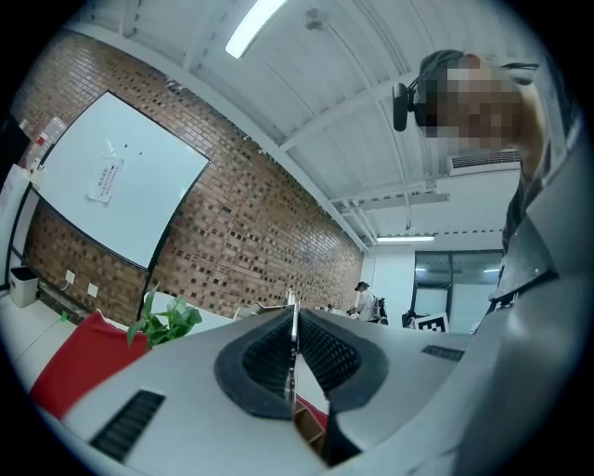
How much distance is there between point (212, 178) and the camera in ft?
4.09

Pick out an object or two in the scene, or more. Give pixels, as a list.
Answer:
- box (309, 429)
- clip (293, 346)

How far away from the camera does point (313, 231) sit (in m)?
2.38

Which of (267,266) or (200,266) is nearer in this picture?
(200,266)

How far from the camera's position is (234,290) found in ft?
4.54

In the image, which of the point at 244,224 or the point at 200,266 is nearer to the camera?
the point at 200,266

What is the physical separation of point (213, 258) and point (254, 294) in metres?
0.65

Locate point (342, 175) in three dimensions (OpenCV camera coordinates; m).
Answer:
(0.827, -1.090, 2.343)

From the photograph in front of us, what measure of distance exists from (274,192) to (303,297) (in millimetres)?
1637

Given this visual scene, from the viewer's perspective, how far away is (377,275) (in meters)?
3.78

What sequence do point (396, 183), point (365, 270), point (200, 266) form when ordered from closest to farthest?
point (200, 266)
point (396, 183)
point (365, 270)

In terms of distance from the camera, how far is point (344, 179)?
95.75 inches

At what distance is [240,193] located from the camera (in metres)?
1.47

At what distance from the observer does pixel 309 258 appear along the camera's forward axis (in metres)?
2.29

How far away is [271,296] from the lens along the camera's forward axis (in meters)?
1.73

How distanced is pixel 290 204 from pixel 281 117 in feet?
4.22

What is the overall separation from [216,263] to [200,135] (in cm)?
135.9

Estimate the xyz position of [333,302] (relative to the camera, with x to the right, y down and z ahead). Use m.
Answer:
(0.803, 1.452, 2.846)
